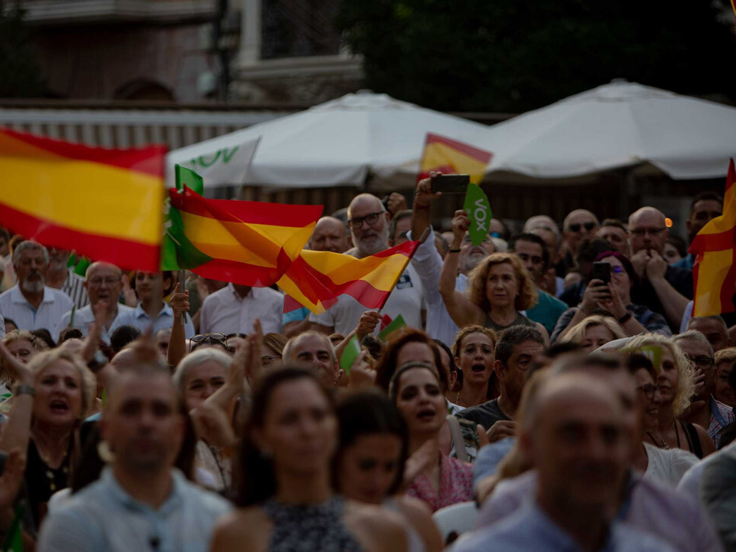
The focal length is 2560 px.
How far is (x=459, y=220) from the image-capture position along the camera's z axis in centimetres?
1665

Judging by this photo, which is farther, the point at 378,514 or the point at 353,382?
the point at 353,382

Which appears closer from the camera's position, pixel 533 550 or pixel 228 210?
pixel 533 550

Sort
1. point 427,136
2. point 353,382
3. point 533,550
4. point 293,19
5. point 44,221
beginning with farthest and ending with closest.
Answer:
point 293,19
point 427,136
point 353,382
point 44,221
point 533,550

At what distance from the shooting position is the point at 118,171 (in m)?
9.28

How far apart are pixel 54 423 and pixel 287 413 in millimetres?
3715

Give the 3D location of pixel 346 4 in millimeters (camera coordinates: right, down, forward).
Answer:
(-368, -4741, 44697)

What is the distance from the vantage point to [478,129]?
26221 mm

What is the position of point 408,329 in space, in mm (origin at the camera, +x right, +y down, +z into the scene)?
(188, 249, 11958)

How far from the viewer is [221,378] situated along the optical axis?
36.2ft

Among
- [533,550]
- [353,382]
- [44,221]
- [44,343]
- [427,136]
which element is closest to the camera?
[533,550]

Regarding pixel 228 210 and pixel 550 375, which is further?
pixel 228 210

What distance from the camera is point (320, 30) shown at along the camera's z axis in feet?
180

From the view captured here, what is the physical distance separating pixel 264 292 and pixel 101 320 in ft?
27.3

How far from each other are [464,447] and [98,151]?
2612mm

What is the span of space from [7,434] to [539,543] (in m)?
4.27

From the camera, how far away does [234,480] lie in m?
9.95

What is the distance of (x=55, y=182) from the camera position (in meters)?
9.29

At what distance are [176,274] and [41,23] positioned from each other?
4148 centimetres

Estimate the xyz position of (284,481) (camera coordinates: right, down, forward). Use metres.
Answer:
(-0.24, 0.59, 7.31)

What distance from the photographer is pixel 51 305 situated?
61.6ft

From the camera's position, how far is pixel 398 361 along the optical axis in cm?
1161

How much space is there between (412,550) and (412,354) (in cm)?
411
